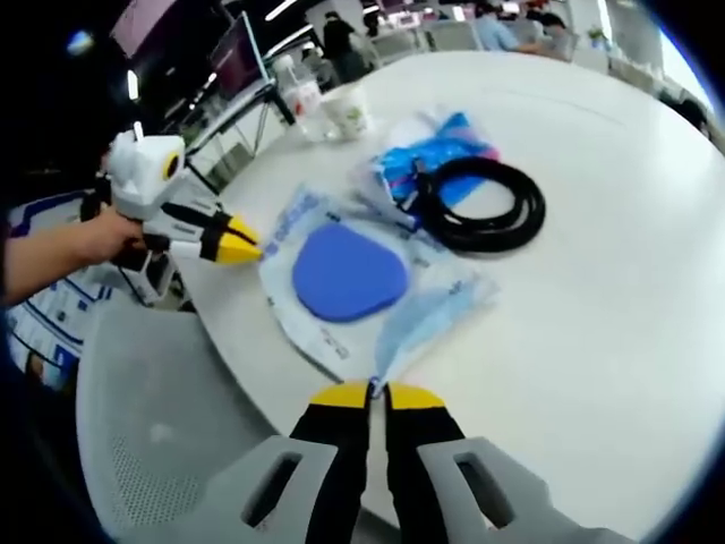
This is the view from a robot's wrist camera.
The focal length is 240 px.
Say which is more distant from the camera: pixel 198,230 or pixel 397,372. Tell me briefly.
Pixel 198,230, I'd say.
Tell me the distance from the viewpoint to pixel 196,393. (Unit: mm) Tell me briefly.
That's 168 millimetres.
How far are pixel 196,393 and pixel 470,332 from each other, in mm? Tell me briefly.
It's about 252 millimetres.
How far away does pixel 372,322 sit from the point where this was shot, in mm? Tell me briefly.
Its depth is about 162 millimetres.
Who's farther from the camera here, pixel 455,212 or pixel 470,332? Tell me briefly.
It's pixel 455,212.
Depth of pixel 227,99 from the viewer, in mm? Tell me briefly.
The depth is 548 millimetres.
